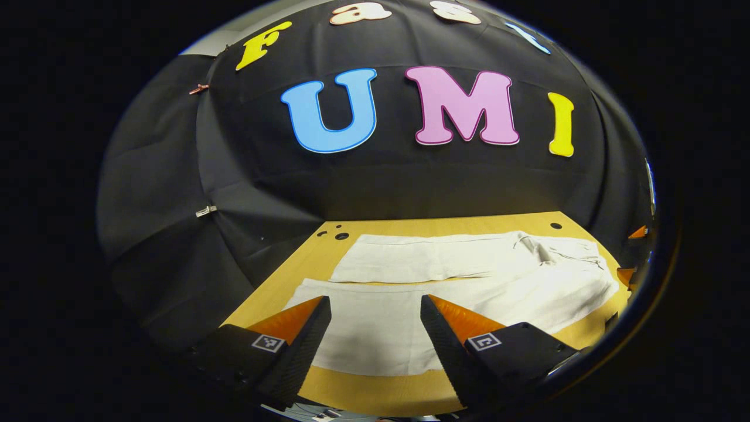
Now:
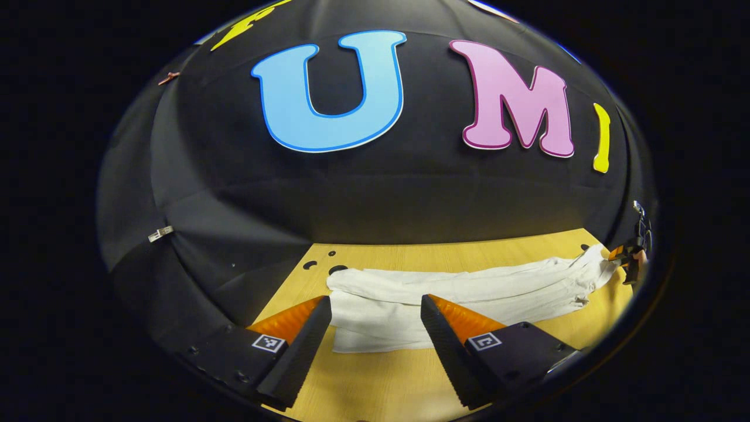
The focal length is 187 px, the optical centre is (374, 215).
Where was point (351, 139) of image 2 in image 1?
[347, 144]
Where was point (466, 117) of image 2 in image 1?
[418, 124]
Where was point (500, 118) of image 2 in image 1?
[441, 122]
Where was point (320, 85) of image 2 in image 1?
[326, 110]
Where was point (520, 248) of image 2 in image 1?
[486, 222]
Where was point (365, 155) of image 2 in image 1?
[356, 153]
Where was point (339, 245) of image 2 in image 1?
[344, 221]
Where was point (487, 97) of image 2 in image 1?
[432, 108]
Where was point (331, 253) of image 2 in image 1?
[338, 226]
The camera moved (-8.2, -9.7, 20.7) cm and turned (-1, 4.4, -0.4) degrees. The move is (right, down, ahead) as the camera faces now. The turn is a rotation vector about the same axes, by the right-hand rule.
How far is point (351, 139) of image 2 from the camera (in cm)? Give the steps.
Same point in image 1: (347, 144)
Lens distortion: too large to triangulate
Depth by eye: about 33.0 cm
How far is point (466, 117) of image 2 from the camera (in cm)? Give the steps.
Same point in image 1: (418, 124)
Lens distortion: too large to triangulate
Depth by eye: about 28.1 cm
